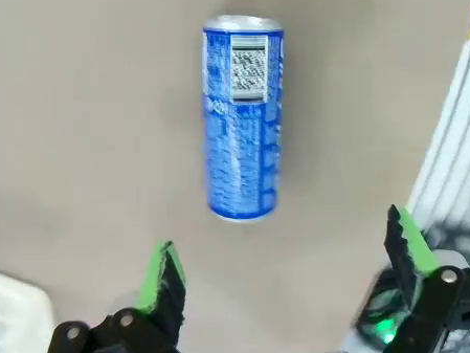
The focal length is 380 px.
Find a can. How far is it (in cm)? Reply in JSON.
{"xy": [242, 56], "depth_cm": 21.9}
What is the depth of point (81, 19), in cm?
25.5
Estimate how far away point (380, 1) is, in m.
0.261
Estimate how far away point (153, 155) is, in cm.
29.4
